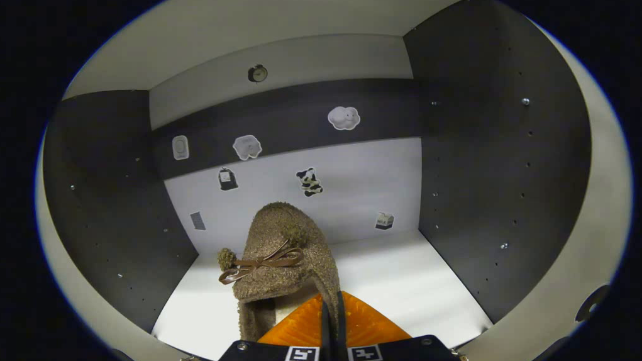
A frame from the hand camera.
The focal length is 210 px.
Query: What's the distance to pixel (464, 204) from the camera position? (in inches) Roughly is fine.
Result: 9 inches
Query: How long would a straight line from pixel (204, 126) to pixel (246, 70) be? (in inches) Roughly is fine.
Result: 5 inches
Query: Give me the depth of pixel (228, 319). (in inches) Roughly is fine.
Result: 8 inches
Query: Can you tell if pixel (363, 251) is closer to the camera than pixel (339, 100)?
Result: Nope
